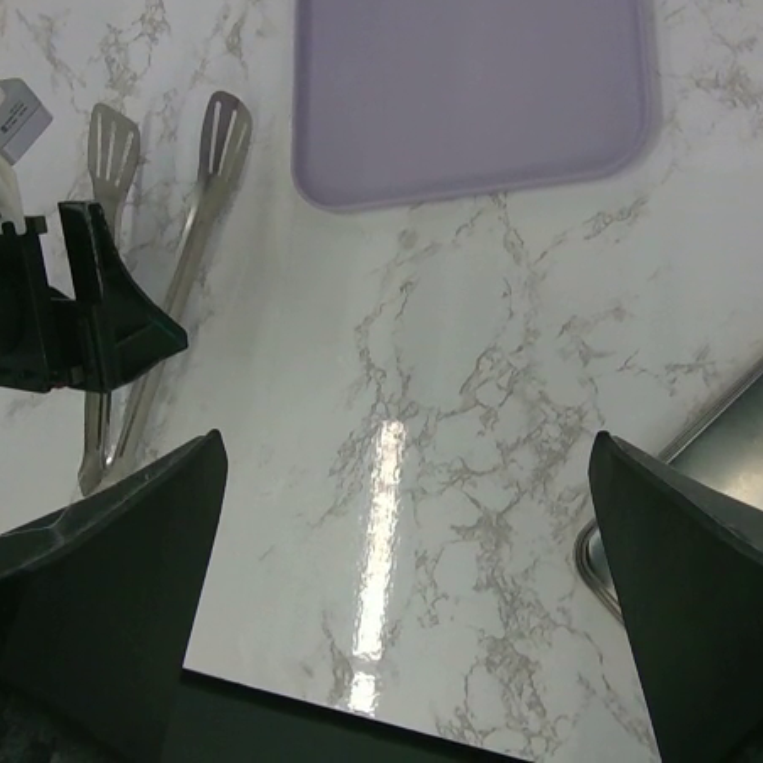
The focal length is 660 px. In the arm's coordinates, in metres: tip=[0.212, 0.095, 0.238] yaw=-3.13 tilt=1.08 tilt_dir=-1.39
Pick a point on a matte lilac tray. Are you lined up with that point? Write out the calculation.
Matte lilac tray: at (458, 71)
Going straight down, the gripper lands at: (538, 469)
Offset right in the image ~ -0.037 m
Offset up in the image ~ 0.246 m
Image right, in the arm's axes = (cos(yaw), sin(yaw)) = (cos(-3.13), sin(-3.13)) = (-1.000, -0.012)
Image up, in the arm's axes = (-sin(yaw), cos(yaw)) = (0.012, -1.000)
Move = offset right * image right + offset up * image up = -0.037 * (-1.000, -0.012) + 0.246 * (0.012, -1.000) = (0.040, -0.246) m
Target = tip + move = (0.212, 0.095) + (0.040, -0.246) = (0.252, -0.151) m
Length of the move = sqrt(0.040**2 + (-0.246)**2) = 0.249 m
Lined up (within 0.02 m)? 0.249 >= 0.02, so no
